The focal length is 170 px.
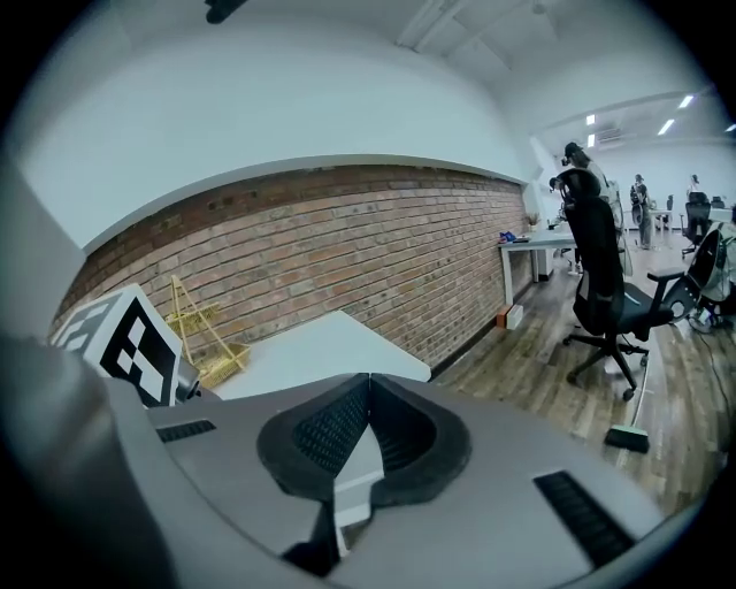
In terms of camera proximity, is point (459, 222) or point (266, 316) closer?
point (266, 316)

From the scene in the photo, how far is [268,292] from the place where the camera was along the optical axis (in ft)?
2.280

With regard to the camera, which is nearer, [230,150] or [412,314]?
[230,150]

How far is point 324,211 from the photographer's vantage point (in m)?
0.776

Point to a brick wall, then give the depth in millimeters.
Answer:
[380,230], 904 millimeters

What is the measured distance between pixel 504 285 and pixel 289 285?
1.943m

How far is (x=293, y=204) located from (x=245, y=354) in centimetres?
64.7

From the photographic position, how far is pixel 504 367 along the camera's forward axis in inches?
39.15

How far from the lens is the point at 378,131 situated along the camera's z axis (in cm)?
72.2

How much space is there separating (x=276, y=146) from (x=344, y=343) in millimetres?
800

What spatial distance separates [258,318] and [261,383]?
39.5 cm

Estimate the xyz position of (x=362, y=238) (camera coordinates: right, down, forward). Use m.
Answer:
(-0.033, -0.259, 0.866)

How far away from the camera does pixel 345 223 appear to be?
82.2 cm

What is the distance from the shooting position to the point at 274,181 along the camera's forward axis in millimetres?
664

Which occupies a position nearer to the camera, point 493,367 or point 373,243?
point 373,243

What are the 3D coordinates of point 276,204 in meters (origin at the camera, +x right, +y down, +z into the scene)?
(-0.415, -0.383, 0.682)

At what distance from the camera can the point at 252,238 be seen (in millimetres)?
652

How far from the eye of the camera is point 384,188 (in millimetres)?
900
